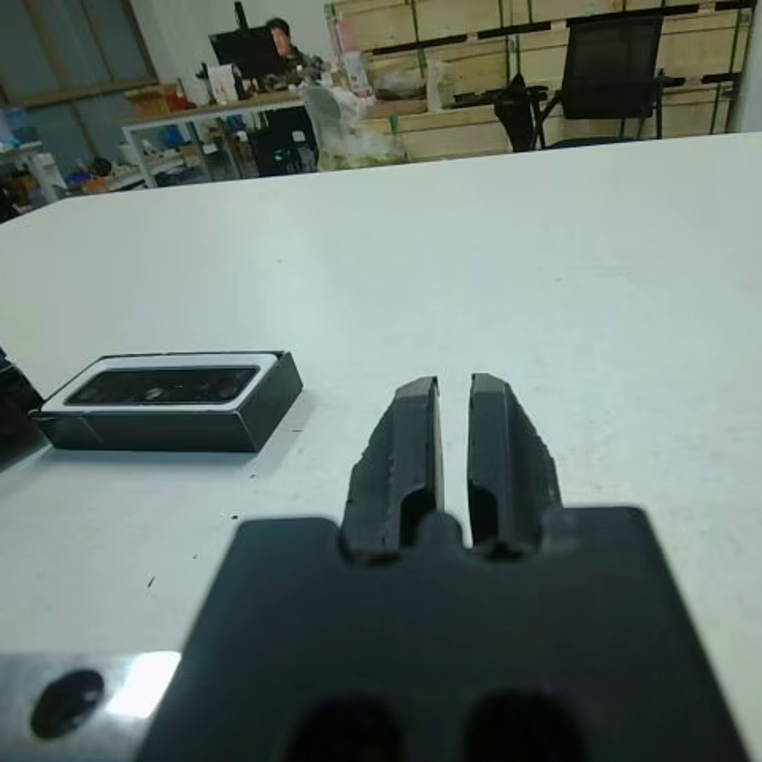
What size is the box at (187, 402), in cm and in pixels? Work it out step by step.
Real size ≈ 11.5 cm
Endpoints: (45, 402), (292, 402)
Size in the image = 292 − 45 = 247 px
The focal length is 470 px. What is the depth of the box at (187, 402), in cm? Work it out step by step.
Depth = focal length × real size / size in the image = 470 × 11.5 / 247 = 21.9 cm
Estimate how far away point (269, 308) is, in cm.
33.1
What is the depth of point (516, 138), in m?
2.120
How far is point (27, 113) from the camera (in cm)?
353.3
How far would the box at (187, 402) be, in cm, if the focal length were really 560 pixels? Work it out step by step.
Depth = focal length × real size / size in the image = 560 × 11.5 / 247 = 26.1 cm
